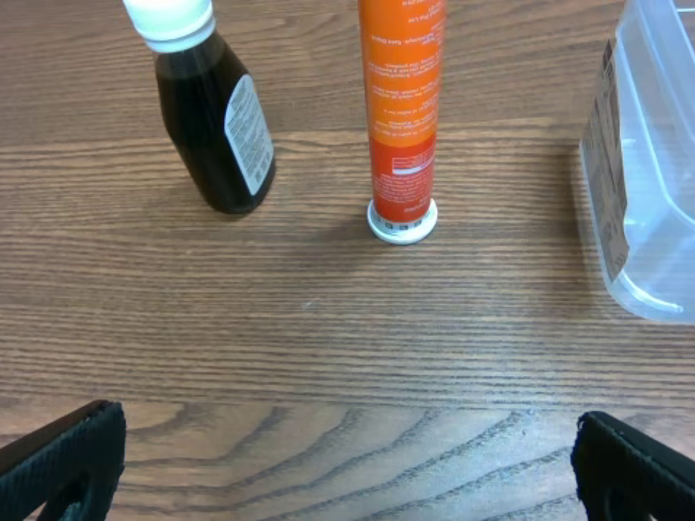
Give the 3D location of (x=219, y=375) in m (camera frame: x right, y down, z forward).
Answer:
(-0.055, 0.050, 0.203)

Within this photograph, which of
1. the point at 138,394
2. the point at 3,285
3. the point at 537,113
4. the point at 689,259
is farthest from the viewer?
the point at 537,113

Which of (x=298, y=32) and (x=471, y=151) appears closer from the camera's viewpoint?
(x=471, y=151)

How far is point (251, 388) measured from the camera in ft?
0.649

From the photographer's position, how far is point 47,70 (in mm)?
342

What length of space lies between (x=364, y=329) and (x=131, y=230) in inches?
5.46

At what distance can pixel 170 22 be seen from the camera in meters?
0.168

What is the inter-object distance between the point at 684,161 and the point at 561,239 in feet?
0.303

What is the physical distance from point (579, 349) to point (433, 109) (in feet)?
0.375

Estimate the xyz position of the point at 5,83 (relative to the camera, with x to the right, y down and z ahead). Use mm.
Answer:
(-249, -129, 339)

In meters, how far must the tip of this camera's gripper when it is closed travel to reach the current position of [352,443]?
0.095

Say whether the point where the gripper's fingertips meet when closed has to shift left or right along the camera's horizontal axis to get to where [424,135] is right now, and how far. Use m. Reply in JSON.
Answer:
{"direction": "right", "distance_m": 0.030}

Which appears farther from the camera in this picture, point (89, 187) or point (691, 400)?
point (89, 187)

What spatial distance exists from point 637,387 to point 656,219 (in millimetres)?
71

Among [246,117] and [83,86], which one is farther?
[83,86]

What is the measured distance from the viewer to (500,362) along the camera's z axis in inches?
7.62

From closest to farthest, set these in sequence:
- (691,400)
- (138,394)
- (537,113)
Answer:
1. (691,400)
2. (138,394)
3. (537,113)

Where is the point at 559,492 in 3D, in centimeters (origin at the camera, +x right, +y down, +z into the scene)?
(7.6, 8.3, 16.6)

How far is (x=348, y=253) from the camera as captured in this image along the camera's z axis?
0.229 meters

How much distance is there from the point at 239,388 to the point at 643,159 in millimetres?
175

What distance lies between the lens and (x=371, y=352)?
7.93 inches

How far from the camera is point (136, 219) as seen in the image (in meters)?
0.255

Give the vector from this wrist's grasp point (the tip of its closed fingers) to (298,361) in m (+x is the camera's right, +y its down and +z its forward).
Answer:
(-0.020, 0.009, 0.108)

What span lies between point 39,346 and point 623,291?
0.260 m

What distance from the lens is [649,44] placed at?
0.487 feet

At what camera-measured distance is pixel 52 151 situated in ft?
0.960

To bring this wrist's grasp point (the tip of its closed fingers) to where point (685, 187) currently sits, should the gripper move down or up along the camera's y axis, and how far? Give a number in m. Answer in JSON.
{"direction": "up", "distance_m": 0.055}
